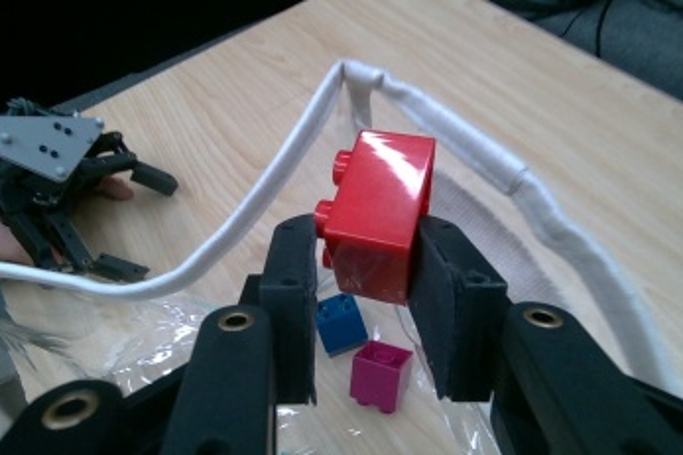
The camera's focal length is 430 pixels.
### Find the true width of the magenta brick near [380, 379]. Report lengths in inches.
about 1.4 in

